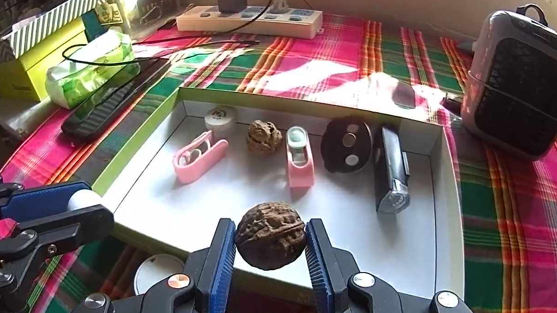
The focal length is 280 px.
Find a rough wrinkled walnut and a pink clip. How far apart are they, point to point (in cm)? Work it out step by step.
Rough wrinkled walnut: at (270, 234), depth ≈ 10.8 cm
Pink clip: at (191, 161), depth ≈ 22.0 cm
Gap in the image plane ≈ 6.7 cm
Depth gap = 22.0 - 10.8 = 11.2 cm
Distance = √(gap in the image plane² + depth gap²) = √(6.7² + 11.2²) = 13.1 cm
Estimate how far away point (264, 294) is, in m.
0.15
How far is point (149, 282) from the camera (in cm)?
13.3
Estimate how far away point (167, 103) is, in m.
0.24
